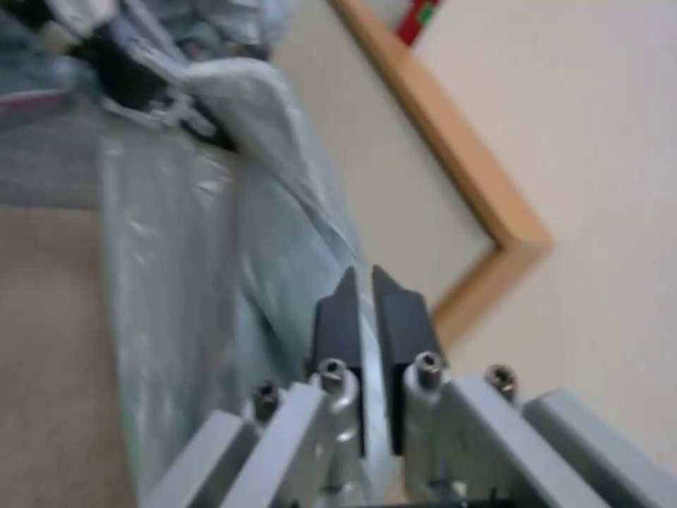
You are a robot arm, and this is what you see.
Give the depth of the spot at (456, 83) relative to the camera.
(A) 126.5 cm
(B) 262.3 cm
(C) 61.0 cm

C

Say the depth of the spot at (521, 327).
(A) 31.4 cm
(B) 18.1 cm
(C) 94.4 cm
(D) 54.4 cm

D

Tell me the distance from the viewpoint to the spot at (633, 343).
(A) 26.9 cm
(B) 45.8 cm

B

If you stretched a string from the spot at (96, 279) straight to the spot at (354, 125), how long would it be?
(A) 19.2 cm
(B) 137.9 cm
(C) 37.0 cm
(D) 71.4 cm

C

